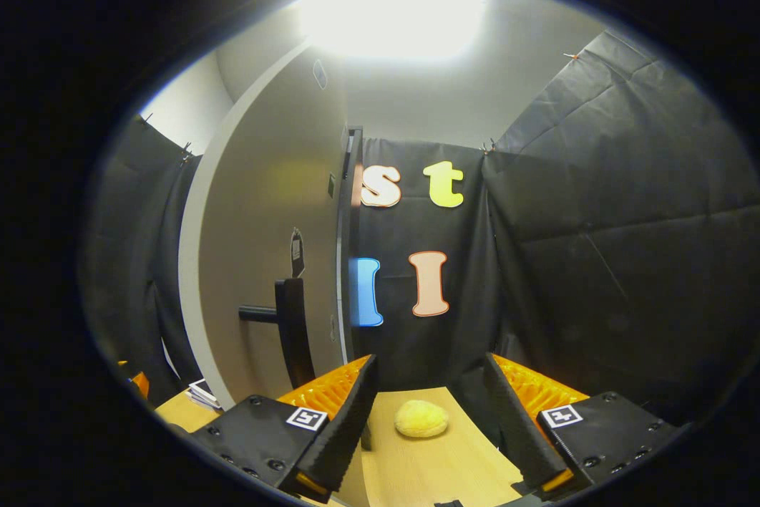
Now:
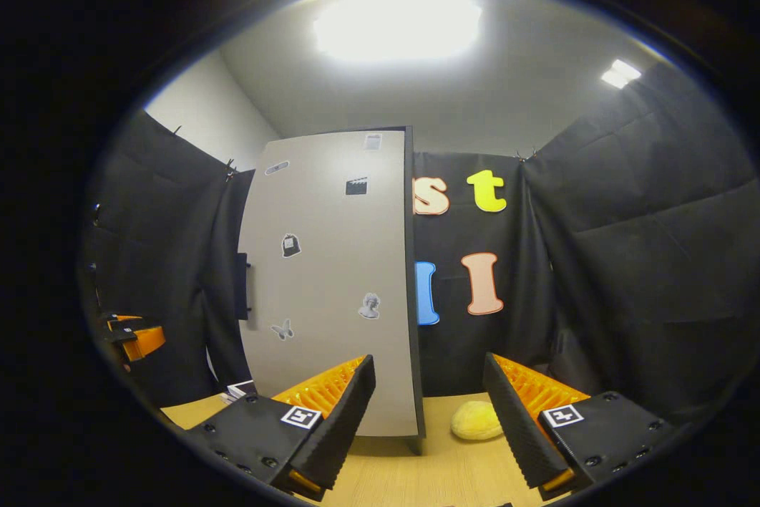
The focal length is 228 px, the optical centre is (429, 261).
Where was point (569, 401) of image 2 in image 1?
on the gripper
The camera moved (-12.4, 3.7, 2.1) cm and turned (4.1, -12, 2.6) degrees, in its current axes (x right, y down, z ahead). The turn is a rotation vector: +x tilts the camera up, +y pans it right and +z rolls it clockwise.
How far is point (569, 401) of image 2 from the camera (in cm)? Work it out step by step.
Same point in image 1: it moves with the camera, so can't triangulate
Depth by eye ≈ 7.2 cm
